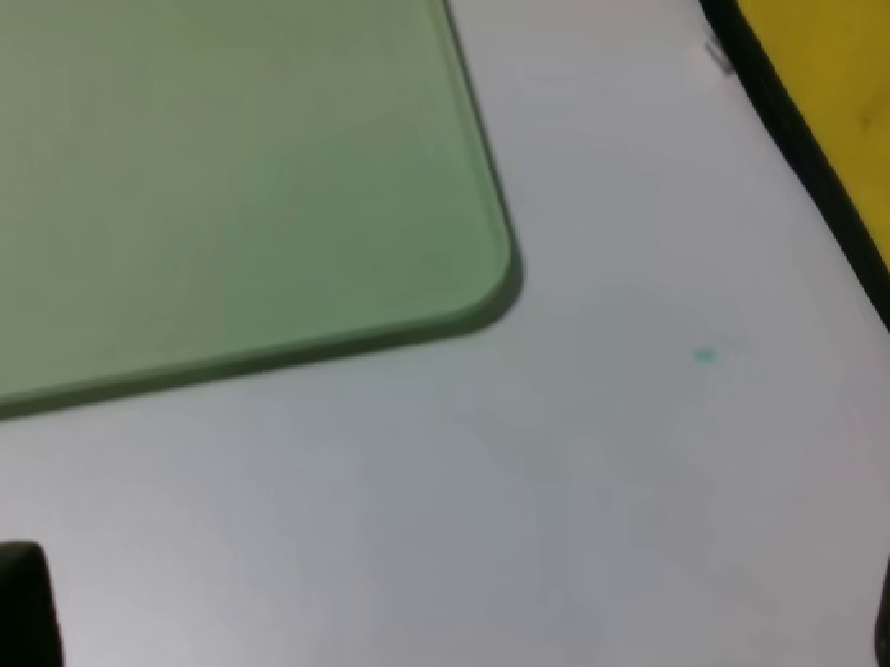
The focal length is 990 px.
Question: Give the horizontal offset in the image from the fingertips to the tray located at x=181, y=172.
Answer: 4.6 inches to the left

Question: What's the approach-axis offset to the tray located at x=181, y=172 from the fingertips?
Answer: 14.4 inches

